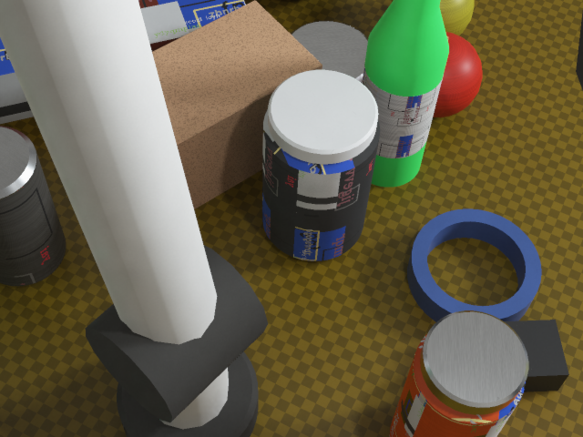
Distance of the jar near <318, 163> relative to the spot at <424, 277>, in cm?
13.8 cm

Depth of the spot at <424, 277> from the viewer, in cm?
68.2 cm

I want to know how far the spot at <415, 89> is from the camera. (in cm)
65.6 cm

